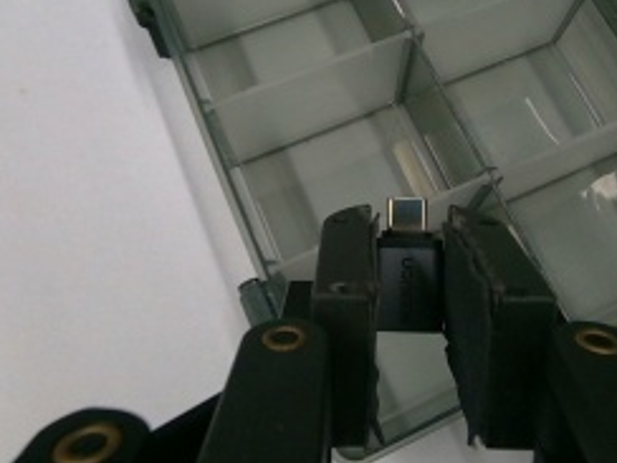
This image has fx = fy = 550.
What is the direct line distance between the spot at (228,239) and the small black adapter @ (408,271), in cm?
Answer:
My estimate is 10.5 cm.
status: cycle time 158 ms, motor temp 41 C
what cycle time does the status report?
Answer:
158 ms
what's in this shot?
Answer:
A black gripper holds a small black USB-C adapter over a clear compartment box on a white surface.
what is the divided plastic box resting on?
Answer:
It's resting on a plain white surface.
